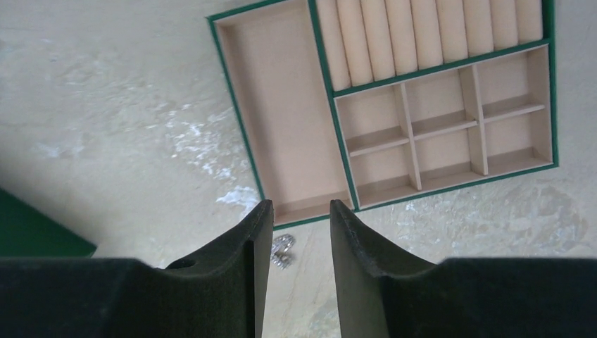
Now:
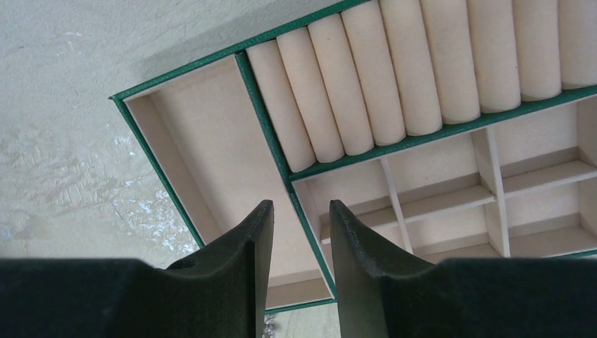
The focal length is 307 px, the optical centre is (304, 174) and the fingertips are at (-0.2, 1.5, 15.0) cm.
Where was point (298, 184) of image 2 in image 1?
[338, 100]
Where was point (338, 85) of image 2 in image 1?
[374, 26]
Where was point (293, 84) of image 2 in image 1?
[343, 23]
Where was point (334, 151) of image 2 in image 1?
[366, 77]
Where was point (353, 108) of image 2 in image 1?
[382, 44]
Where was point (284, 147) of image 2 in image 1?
[331, 70]
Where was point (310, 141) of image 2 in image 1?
[348, 68]
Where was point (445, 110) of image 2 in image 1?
[445, 51]
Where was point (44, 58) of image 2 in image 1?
out of view
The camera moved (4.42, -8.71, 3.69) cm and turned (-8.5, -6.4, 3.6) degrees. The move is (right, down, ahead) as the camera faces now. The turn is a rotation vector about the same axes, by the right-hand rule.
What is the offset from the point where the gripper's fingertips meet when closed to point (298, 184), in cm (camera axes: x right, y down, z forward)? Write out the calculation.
In image 1: (338, 100)
Lens distortion: small
Without the rotation = (338, 100) rotated by (8.5, 6.4, -3.6) degrees = (369, 44)
Parallax in y = 44 - 184 = -140 px
Pixels from centre = 44 - 174 = -130 px
Depth = (focal length · move down - pixels from centre · move ahead) / parallax = (307 · (-8.71) - (-130) · 3.69) / (-140) = (-2673.97 - (-479.7)) / (-140) = -2194.27 / (-140) = 15.7 cm
Right of the camera = (x - centre x) · depth / focal length = (298 - 304) · 15.7 / 307 = -0.3 cm
Down from the camera = (y - centre y) · depth / focal length = (184 - 174) · 15.7 / 307 = 0.5 cm
From the fingertips = (right, down, depth) - fingertips = (-0.3, 0.5, 15.7) - (-0.2, 1.5, 15.0) = (-0.1, -1.0, 0.7) cm
Would the fingertips close on that exact spot? maybe
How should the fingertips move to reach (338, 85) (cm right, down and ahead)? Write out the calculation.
In image 1: (374, 26)
Lens distortion: small
Without the rotation = (374, 26) rotated by (8.5, 6.4, -3.6) degrees = (407, -47)
Parallax in y = -47 - 85 = -132 px
Pixels from centre = -47 - 174 = -221 px
Depth = (focal length · move down - pixels from centre · move ahead) / parallax = (307 · (-8.71) - (-221) · 3.69) / (-132) = (-2673.97 - (-815.49)) / (-132) = -1858.48 / (-132) = 14.1 cm
Right of the camera = (x - centre x) · depth / focal length = (338 - 304) · 14.1 / 307 = 1.6 cm
Down from the camera = (y - centre y) · depth / focal length = (85 - 174) · 14.1 / 307 = -4.1 cm
From the fingertips = (right, down, depth) - fingertips = (1.6, -4.1, 14.1) - (-0.2, 1.5, 15.0) = (1.8, -5.6, -0.9) cm
Would the fingertips close on that exact spot? no
